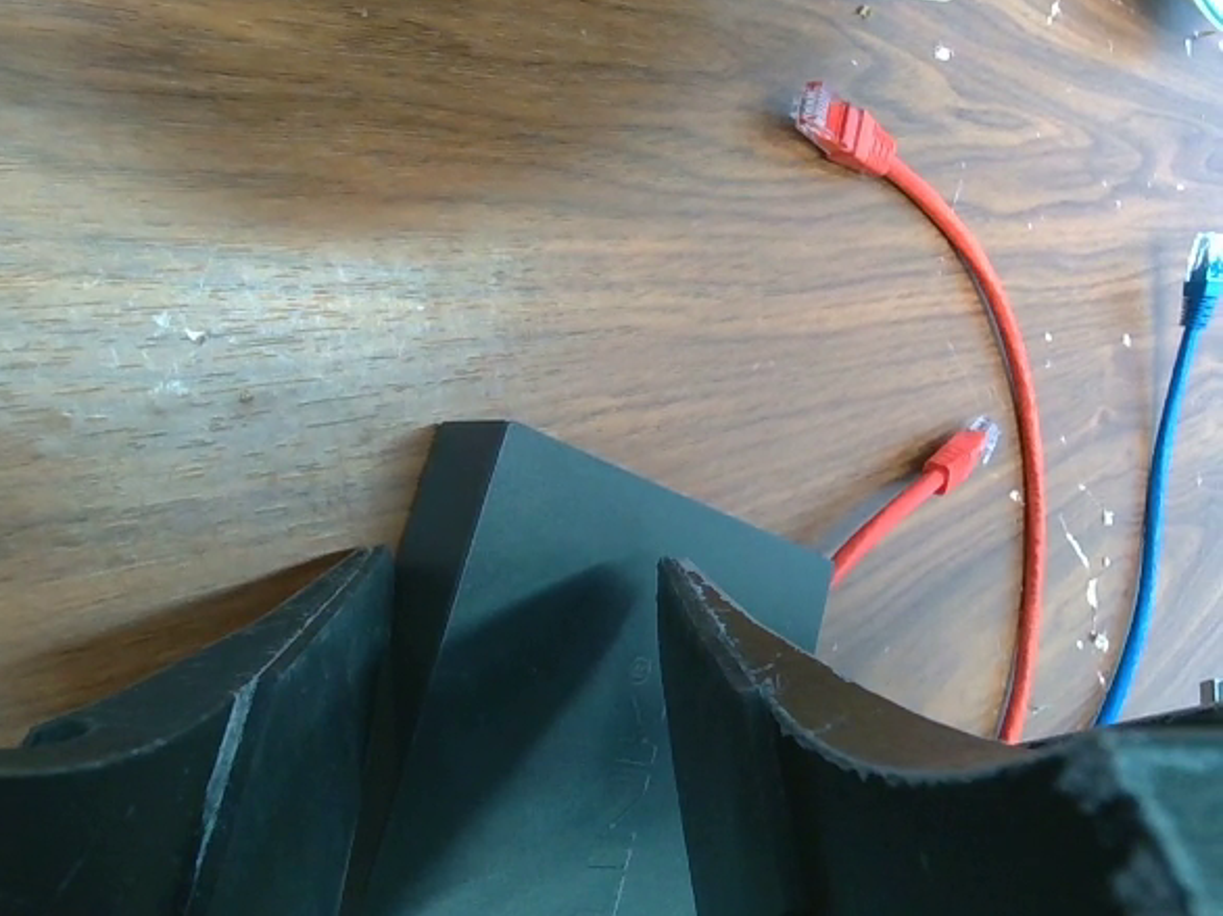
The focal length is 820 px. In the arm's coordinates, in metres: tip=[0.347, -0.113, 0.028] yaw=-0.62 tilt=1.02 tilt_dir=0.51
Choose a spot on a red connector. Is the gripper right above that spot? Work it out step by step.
Red connector: at (844, 130)
Where the gripper would land: (523, 572)
Error right in the picture ≈ 0.107 m
Error up in the picture ≈ 0.112 m
Picture right, in the arm's axes = (cos(yaw), sin(yaw)) = (cos(-0.62), sin(-0.62)) = (0.814, -0.581)
Picture up, in the arm's axes = (-sin(yaw), cos(yaw)) = (0.581, 0.814)
Move = error right * picture right + error up * picture up = 0.107 * (0.814, -0.581) + 0.112 * (0.581, 0.814) = (0.152, 0.029) m
New position = tip + move = (0.347, -0.113) + (0.152, 0.029) = (0.499, -0.084) m
Distance to move = sqrt(0.152^2 + 0.029^2) = 0.155 m
Lined up (within 0.02 m)? 0.155 >= 0.02, so no
